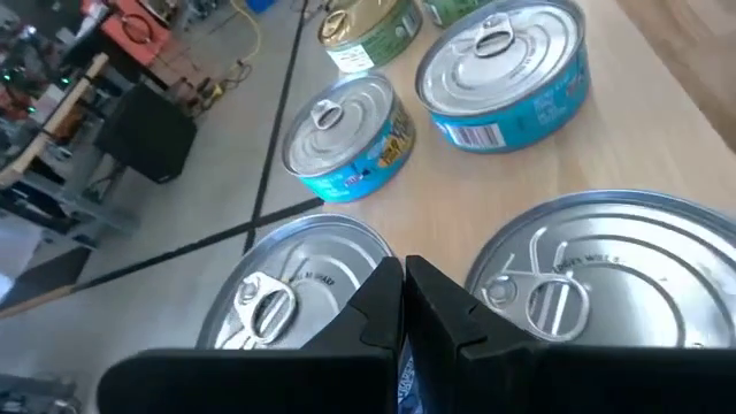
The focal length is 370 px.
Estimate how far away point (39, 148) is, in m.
2.600
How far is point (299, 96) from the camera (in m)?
2.592
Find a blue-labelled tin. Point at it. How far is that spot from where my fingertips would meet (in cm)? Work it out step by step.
Where the fingertips would meet: pixel (405, 275), depth ≈ 11.0 cm
Blue-labelled tin: pixel (349, 143), depth ≈ 21.6 cm
Ahead = object depth − fingertip depth = 21.6 − 11.0 = 10.6 cm
Right of the fingertips ≈ -2.3 cm
Down from the fingertips ≈ -5.8 cm
Distance = √(ahead² + right² + down²) = √(10.6² + (-2.3)² + (-5.8)²) = 12.3 cm
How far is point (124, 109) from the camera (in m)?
2.778
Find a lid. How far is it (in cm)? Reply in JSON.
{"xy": [507, 47], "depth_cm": 18.3}
